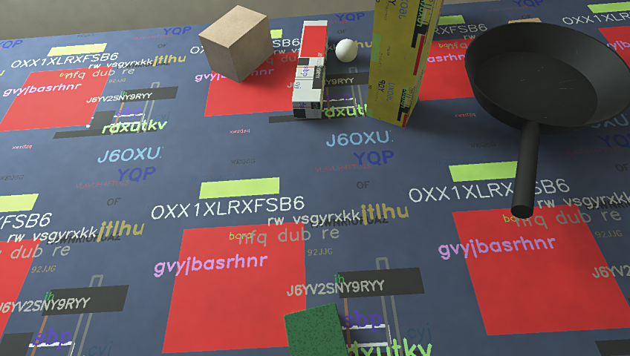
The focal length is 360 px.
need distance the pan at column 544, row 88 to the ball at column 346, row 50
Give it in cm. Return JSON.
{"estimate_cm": 33.1}
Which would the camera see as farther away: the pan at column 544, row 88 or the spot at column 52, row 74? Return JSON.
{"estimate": "spot at column 52, row 74"}
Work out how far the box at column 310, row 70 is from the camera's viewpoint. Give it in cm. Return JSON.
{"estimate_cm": 58.6}
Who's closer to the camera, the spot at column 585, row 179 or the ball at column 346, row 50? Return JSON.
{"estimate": "spot at column 585, row 179"}
